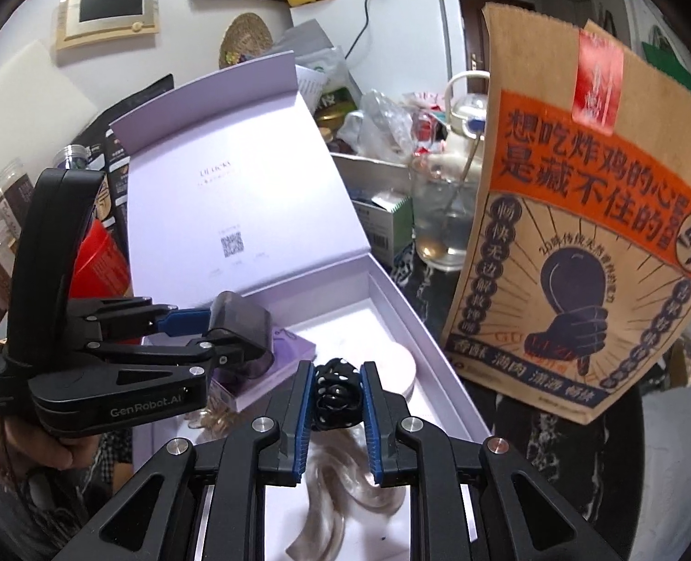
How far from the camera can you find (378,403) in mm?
90

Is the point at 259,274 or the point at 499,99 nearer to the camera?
the point at 499,99

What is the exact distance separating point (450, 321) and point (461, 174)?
0.589 feet

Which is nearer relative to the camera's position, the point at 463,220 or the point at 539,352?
the point at 539,352

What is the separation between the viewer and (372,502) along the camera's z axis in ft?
0.387

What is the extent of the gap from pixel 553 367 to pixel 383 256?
8.14 inches

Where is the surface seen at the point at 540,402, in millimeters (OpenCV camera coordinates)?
(150, 90, 165)

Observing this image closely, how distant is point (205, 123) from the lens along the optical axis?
0.263 metres

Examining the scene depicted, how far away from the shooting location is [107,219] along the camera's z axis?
0.273 metres

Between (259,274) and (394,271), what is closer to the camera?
(259,274)

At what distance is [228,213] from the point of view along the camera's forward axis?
23.8 centimetres

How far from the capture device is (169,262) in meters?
0.225

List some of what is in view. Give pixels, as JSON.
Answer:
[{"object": "wall", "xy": [24, 16]}, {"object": "white refrigerator", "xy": [407, 48]}]

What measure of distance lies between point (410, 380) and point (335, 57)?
0.467 metres

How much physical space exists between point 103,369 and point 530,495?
15.3 centimetres

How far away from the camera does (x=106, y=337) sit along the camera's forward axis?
0.127 metres

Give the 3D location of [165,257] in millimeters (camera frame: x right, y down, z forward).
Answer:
(-167, -23, 225)

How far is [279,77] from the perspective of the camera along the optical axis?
0.259 metres
